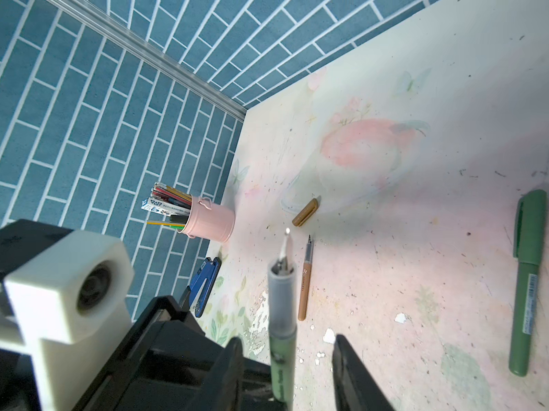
To line up with the dark green pen cap, the gripper must shift right.
The dark green pen cap sits 0.19m from the camera.
